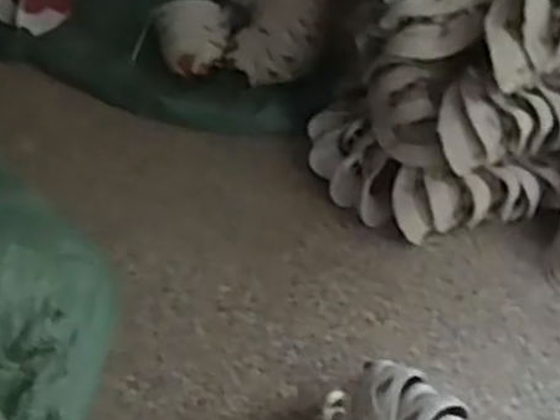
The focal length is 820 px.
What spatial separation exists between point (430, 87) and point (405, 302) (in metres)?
0.348

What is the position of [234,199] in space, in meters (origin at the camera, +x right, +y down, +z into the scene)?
(-0.079, -0.018, 1.415)

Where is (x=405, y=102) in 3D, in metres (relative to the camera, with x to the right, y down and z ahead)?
(0.204, -0.175, 1.345)

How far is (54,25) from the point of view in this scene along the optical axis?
1843 millimetres

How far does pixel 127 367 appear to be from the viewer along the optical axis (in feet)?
3.648

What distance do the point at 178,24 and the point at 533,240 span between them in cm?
83.5

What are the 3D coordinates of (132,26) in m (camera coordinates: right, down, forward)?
(-0.339, -0.420, 1.874)

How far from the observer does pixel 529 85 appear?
4.120 feet

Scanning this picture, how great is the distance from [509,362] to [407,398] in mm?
282

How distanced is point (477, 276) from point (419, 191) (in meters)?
0.161

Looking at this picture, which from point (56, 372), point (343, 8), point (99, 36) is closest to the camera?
point (56, 372)

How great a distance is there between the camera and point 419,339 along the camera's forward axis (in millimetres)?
1193

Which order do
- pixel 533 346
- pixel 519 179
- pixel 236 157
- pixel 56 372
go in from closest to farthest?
pixel 56 372 → pixel 533 346 → pixel 519 179 → pixel 236 157

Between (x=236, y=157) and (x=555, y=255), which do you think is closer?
(x=555, y=255)

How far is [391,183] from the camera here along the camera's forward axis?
133.6 cm

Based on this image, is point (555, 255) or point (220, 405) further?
point (555, 255)

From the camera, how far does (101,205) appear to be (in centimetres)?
135.6

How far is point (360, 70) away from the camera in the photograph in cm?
144.4

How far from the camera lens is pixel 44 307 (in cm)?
84.4

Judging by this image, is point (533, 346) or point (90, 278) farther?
point (533, 346)

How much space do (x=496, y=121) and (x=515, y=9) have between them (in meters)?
0.168

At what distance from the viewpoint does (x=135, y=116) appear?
164.7 centimetres

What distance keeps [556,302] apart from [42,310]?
784 millimetres
